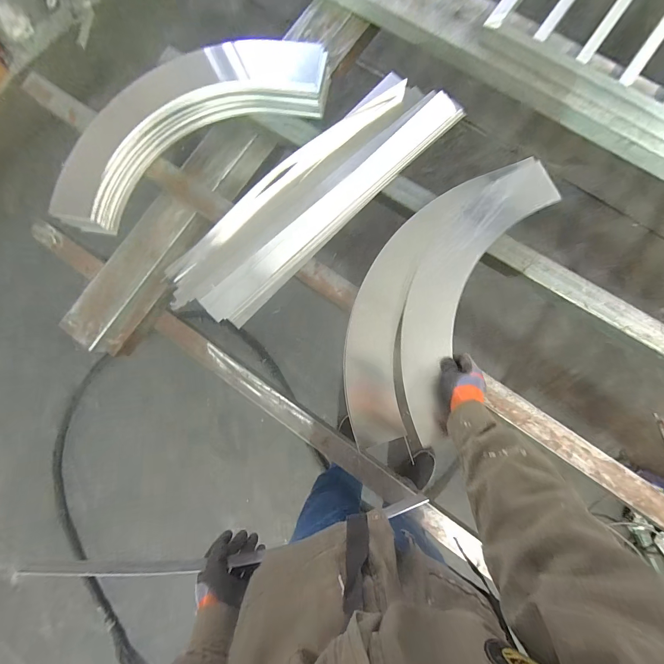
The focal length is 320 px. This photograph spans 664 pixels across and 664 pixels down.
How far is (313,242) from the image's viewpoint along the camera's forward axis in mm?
742

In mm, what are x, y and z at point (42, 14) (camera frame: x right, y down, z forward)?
(-1451, -1591, 1620)

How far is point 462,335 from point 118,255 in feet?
4.05

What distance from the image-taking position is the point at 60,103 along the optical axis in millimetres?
855

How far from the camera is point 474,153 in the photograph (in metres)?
1.44

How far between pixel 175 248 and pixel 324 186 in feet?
1.38

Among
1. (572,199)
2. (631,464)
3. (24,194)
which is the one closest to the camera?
(631,464)

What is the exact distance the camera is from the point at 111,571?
1271 mm

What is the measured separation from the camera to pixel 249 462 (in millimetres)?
1302

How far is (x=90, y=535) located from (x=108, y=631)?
1.187 ft

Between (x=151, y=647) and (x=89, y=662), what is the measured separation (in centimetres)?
29.6

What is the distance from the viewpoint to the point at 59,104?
0.85m

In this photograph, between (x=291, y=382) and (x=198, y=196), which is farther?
(x=291, y=382)

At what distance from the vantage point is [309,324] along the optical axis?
1.37 meters

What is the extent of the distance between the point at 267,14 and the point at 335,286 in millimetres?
1743

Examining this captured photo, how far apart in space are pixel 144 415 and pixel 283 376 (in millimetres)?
632

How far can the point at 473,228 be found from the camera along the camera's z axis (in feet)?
2.21

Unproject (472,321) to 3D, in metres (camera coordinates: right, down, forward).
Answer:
(0.582, -0.042, 1.341)

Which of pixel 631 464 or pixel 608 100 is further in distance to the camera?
pixel 631 464

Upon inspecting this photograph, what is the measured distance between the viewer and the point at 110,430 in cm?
139.9

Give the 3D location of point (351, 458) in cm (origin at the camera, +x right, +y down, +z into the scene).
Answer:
(4.8, 31.8, 81.1)

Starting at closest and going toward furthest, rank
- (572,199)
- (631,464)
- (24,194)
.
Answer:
(631,464) < (572,199) < (24,194)

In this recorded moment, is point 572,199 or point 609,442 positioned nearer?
point 609,442
